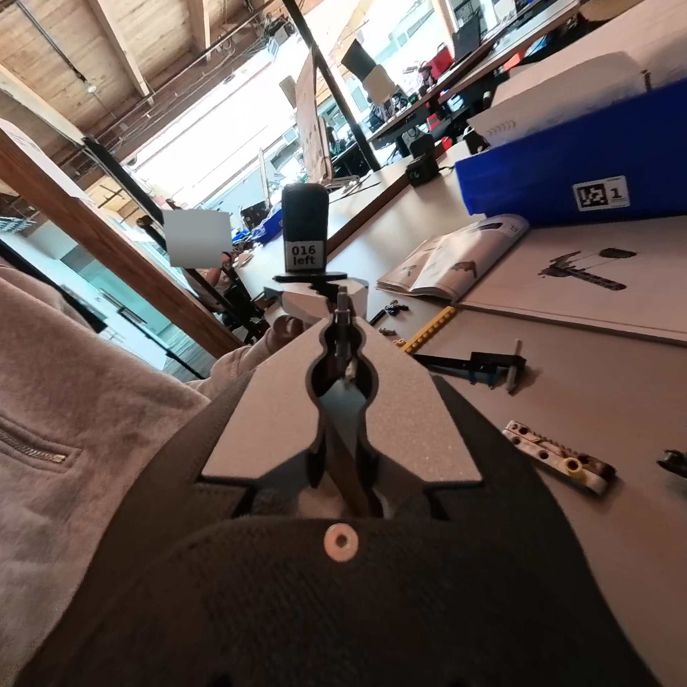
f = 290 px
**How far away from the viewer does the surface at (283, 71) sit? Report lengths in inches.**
roughly 196.2 in

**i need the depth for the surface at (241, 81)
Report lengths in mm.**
roughly 4890 mm

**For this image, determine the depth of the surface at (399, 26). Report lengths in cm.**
roughly 472.6 cm

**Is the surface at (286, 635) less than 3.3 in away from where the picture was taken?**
yes

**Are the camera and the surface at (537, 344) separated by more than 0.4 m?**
no

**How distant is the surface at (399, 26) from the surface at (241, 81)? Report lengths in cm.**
roughly 276.0 cm

